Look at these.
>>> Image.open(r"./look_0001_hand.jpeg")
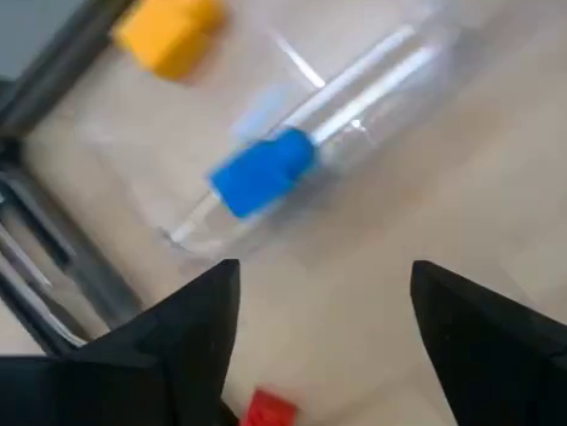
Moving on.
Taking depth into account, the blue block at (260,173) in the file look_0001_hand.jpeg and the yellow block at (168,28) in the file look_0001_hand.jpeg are 3.7 inches apart.
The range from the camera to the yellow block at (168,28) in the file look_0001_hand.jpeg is 8.5 inches.
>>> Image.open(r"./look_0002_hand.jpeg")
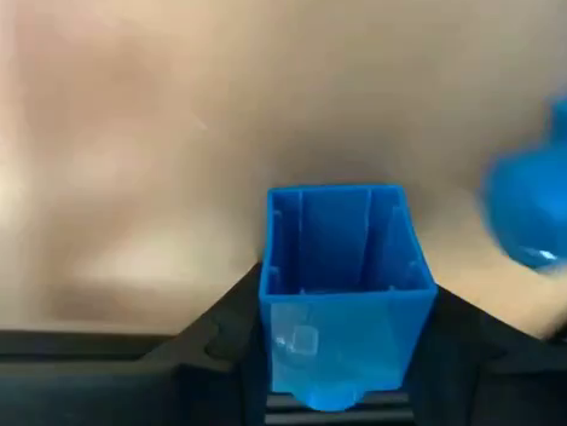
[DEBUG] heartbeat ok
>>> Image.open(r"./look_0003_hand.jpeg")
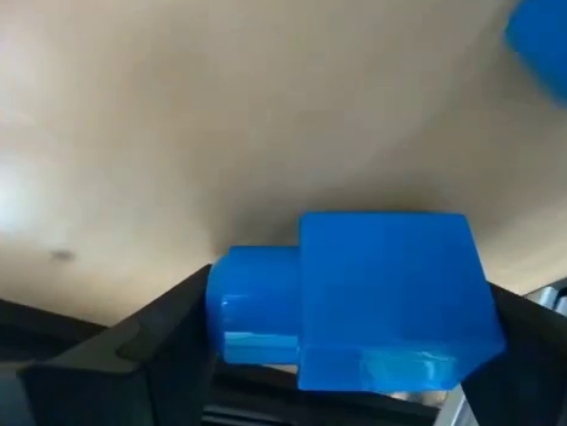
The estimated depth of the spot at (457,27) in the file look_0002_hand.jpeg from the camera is 2.8 inches.
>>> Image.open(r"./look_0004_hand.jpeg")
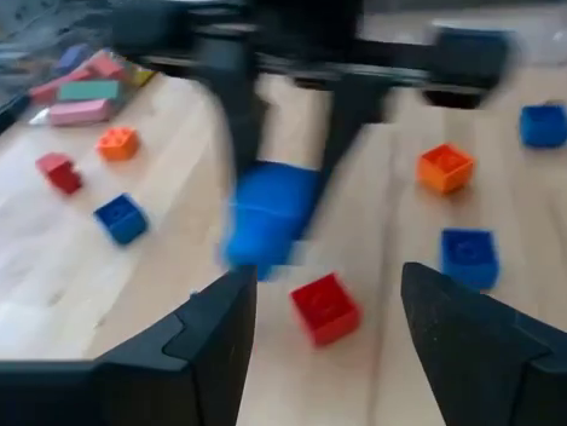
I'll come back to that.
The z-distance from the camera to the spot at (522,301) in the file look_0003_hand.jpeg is 3.0 inches.
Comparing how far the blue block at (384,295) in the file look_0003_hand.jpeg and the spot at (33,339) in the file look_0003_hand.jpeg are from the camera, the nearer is the blue block at (384,295) in the file look_0003_hand.jpeg.
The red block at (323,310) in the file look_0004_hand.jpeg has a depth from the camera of 9.2 inches.
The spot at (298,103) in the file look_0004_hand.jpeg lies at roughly 17.3 inches from the camera.
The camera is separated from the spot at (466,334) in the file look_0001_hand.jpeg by 3.1 inches.
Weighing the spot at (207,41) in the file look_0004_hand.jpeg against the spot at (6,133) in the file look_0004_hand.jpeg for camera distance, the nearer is the spot at (207,41) in the file look_0004_hand.jpeg.
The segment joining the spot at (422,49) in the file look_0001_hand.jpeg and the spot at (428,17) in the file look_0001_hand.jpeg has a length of 0.7 inches.
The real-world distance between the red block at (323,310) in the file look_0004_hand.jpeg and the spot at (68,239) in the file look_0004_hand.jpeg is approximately 9.6 inches.
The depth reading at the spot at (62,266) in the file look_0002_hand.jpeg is 3.9 inches.
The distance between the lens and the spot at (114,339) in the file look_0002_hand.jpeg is 4.7 inches.
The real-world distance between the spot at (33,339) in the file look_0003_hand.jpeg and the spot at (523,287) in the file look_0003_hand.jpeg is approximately 6.1 inches.
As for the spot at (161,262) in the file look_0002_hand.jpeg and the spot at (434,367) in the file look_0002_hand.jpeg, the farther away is the spot at (161,262) in the file look_0002_hand.jpeg.
